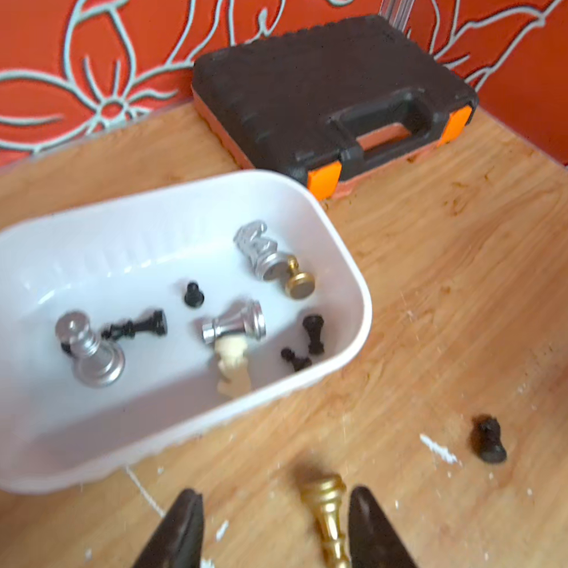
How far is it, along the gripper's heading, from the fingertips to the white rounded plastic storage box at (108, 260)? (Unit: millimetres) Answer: Estimated 217 millimetres.
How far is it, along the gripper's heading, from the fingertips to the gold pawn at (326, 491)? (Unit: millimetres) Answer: Estimated 93 millimetres.
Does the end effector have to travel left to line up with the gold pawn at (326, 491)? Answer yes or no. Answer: no
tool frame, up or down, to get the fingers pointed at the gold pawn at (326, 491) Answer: In the gripper frame, pointing straight at the gold pawn at (326, 491) requires the gripper to move down.
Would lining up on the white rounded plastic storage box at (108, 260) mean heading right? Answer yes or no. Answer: no
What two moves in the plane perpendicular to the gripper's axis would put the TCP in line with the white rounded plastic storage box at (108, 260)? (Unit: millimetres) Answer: Shift 129 millimetres to the left and 30 millimetres down.
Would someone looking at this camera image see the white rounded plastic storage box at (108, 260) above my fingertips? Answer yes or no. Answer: Yes.
